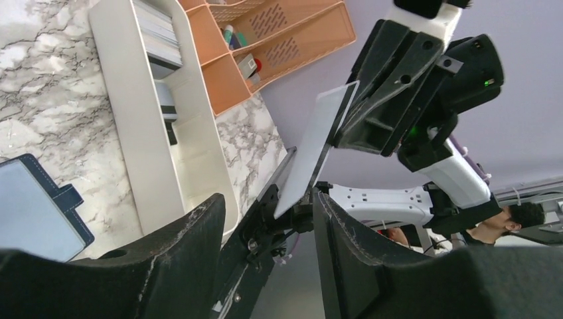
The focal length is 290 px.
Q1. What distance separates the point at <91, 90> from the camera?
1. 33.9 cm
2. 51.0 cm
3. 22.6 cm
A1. 1. 33.9 cm

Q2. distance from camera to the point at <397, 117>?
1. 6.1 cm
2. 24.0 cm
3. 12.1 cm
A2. 2. 24.0 cm

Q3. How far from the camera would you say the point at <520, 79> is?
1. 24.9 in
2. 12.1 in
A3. 1. 24.9 in

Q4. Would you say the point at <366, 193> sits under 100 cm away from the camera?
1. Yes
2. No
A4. 1. Yes

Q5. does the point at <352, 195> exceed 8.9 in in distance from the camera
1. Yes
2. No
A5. 1. Yes

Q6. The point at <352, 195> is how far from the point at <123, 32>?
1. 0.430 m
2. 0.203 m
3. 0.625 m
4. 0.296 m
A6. 1. 0.430 m

